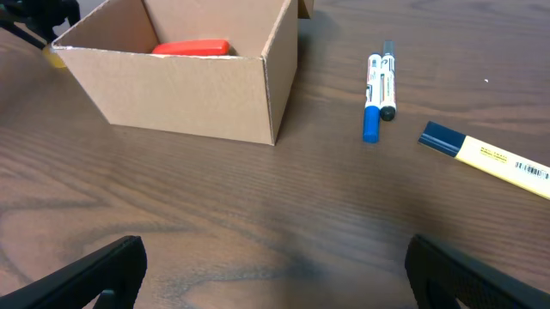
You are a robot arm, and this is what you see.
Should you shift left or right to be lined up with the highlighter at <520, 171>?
right

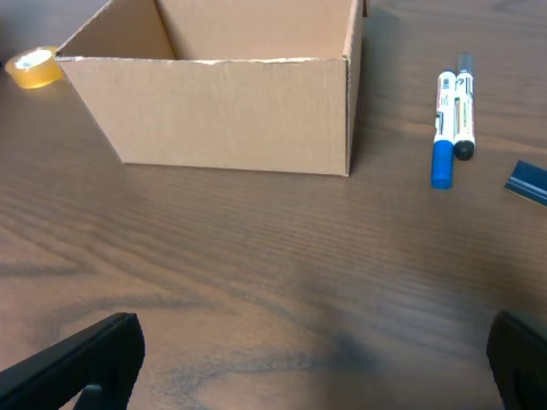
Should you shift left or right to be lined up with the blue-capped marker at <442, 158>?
right

